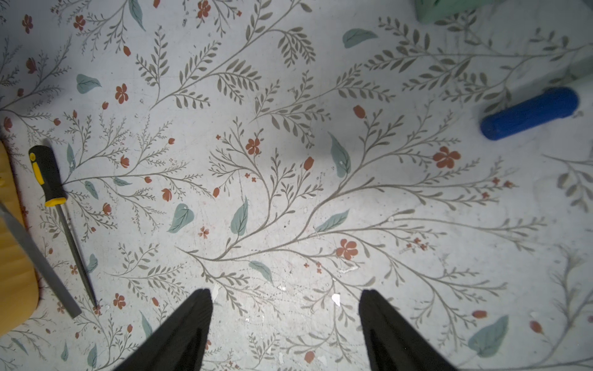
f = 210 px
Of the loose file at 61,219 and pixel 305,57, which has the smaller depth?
pixel 305,57

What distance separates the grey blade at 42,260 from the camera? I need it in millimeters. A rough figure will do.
about 247mm

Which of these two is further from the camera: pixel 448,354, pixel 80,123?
pixel 80,123

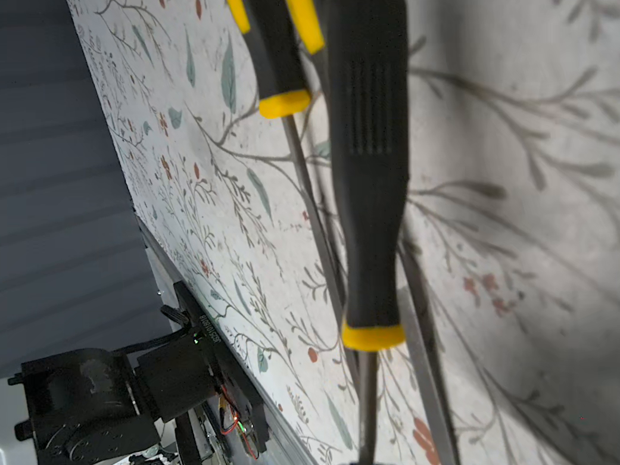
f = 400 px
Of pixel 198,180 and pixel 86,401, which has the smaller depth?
pixel 198,180

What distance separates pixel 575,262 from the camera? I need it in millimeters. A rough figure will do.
about 65mm

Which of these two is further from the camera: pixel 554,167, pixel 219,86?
pixel 219,86

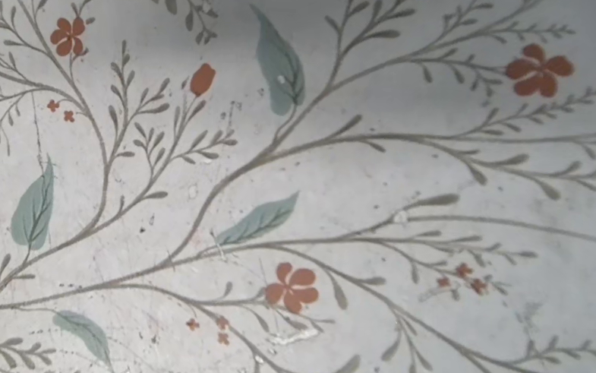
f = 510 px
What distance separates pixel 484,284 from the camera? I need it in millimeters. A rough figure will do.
about 183mm

